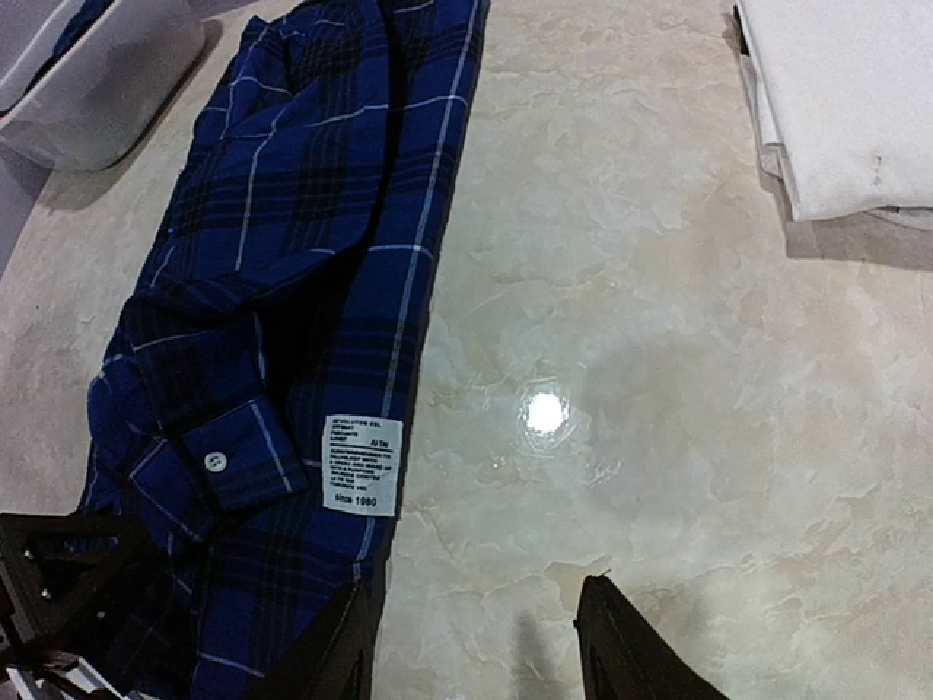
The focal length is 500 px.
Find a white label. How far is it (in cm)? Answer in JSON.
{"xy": [360, 444], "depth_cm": 24.1}
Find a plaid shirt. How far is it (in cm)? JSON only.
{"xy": [273, 314], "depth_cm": 25.5}
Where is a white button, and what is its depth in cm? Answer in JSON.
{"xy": [215, 463], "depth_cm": 23.9}
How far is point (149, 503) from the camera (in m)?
0.23
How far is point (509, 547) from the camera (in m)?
0.23
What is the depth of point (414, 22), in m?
0.35
